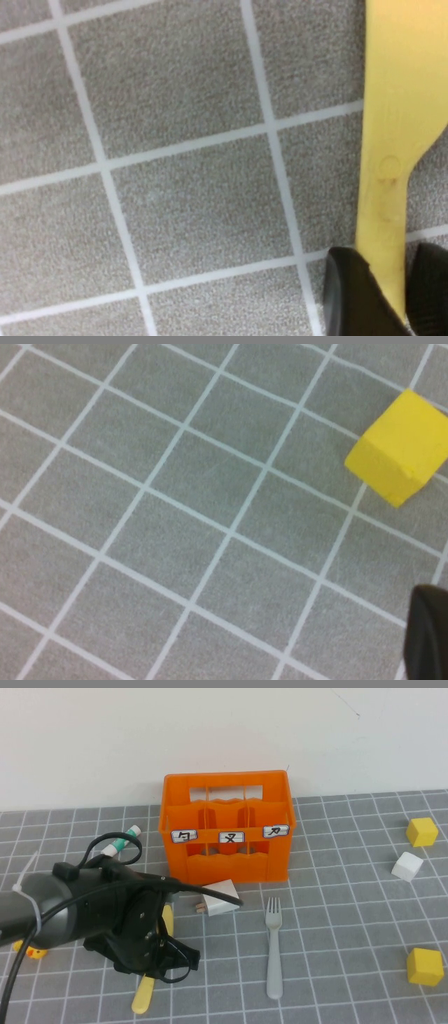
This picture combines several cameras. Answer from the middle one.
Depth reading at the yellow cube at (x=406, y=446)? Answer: 23.9 centimetres
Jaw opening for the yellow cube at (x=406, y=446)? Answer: 4.8 centimetres
